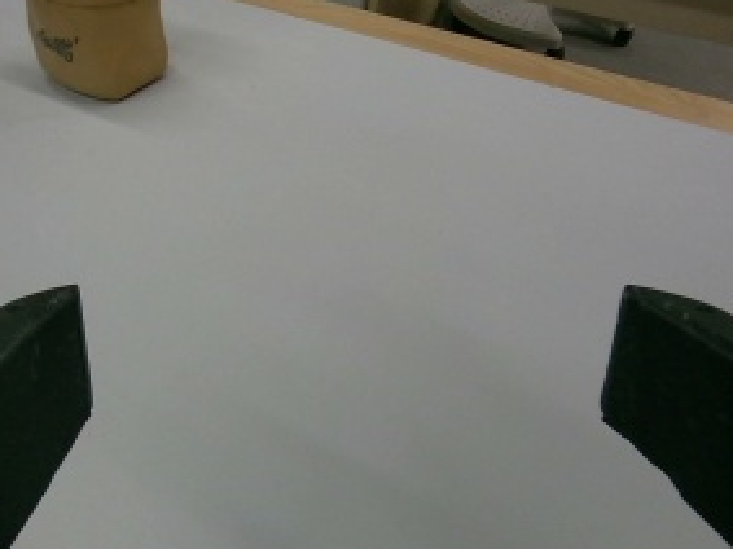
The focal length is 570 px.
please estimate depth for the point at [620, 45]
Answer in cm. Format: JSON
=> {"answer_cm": 199.2}
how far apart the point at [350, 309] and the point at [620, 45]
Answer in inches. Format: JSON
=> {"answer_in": 82.7}
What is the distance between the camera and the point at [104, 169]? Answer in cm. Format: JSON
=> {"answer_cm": 28.1}
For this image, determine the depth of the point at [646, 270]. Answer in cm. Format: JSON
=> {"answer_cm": 27.3}
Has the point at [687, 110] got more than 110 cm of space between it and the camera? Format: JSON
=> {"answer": false}
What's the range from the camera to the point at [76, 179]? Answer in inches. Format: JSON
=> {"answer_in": 10.8}
